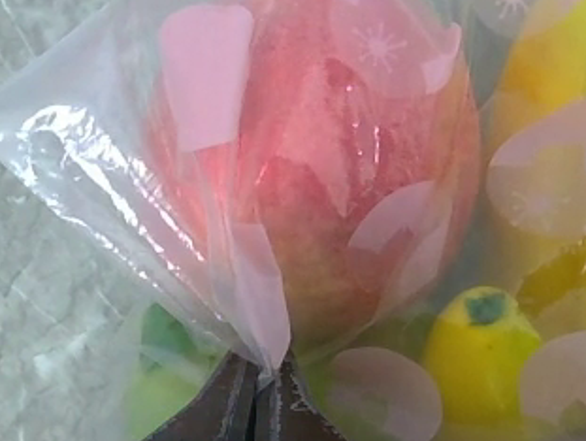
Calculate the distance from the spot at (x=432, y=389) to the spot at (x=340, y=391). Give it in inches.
About 0.7 in

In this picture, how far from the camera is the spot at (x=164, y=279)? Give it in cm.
About 13.9 cm

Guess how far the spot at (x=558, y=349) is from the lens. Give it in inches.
About 5.3 in

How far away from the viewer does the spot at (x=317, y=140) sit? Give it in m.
About 0.139 m

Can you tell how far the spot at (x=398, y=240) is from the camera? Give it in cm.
About 14.6 cm

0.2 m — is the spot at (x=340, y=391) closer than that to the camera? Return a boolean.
True

